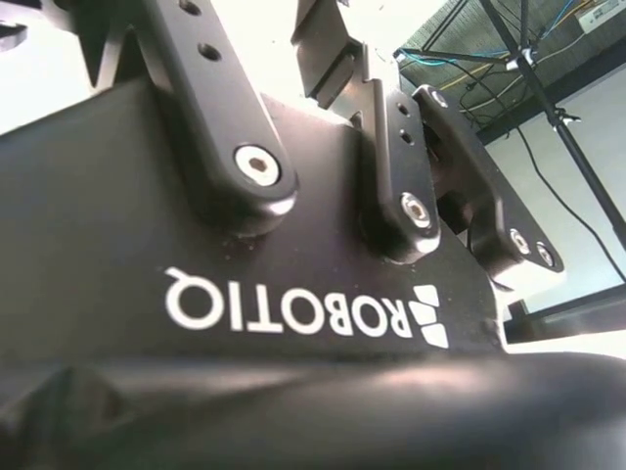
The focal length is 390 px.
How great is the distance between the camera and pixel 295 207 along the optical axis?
95mm

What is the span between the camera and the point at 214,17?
3.97 inches

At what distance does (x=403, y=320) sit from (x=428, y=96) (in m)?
0.10

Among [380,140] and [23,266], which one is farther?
[380,140]

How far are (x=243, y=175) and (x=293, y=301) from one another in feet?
0.09

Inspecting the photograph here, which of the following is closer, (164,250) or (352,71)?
(164,250)

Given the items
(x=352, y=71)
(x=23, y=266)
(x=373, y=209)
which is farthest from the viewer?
(x=352, y=71)

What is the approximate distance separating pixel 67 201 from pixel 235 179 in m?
0.03

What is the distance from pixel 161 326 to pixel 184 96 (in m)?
0.05

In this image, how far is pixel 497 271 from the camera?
5.05 inches

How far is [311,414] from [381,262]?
0.05m

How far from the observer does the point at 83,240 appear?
0.07 m

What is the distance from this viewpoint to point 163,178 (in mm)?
81

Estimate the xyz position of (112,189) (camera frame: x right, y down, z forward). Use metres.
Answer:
(-0.038, -0.008, 0.074)

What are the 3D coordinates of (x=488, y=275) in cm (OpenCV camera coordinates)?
(6.0, 1.4, 13.0)

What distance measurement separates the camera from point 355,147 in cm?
12.0

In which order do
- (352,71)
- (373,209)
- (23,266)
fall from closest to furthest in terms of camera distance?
(23,266), (373,209), (352,71)

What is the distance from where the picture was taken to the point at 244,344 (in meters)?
0.07

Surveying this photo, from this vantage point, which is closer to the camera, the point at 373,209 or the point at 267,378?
the point at 267,378

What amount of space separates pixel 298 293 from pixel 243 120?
4.0 cm

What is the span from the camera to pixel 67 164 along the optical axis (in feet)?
0.24

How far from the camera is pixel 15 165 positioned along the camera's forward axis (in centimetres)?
6.8

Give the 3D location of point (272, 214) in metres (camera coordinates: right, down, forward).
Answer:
(-0.008, -0.004, 0.079)
